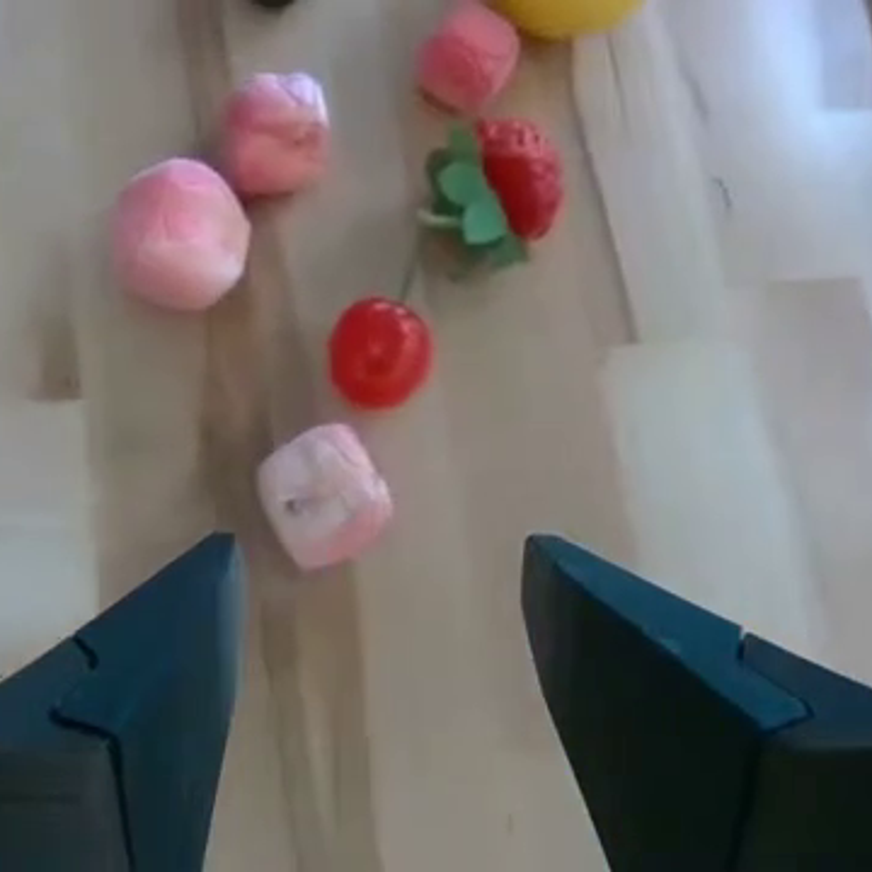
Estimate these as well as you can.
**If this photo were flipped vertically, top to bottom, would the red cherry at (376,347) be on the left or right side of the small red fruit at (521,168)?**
left

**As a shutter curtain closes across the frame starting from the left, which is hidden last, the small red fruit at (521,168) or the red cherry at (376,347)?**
the small red fruit

